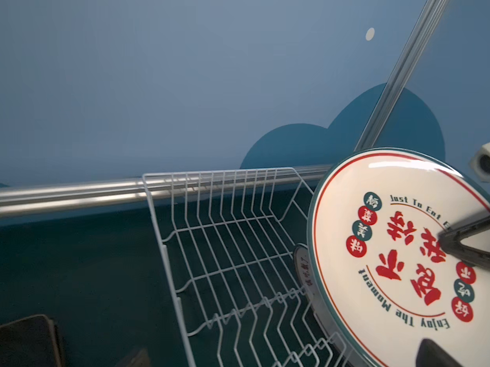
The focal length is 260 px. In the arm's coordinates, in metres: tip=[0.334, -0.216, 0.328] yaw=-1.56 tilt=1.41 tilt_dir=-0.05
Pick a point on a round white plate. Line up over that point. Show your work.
Round white plate: pixel (399, 293)
Going straight down, the gripper lands: below the picture
Gap right in the picture ≈ 0.115 m
Gap up in the picture ≈ 0.080 m
Picture right, in the arm's axes = (cos(yaw), sin(yaw)) = (cos(-1.56), sin(-1.56)) = (0.011, -1.000)
Picture up, in the arm's axes = (-sin(yaw), cos(yaw)) = (1.000, 0.011)
Move = gap right · picture right + gap up · picture up = 0.115 · (0.011, -1.000) + 0.080 · (1.000, 0.011) = (0.081, -0.114) m
Goal = tip + move = (0.334, -0.216) + (0.081, -0.114) = (0.415, -0.330) m
Length of the move = √(0.081² + (-0.114)²) = 0.140 m
Lined up already (within 0.02 m)? 0.140 ≥ 0.02, so no
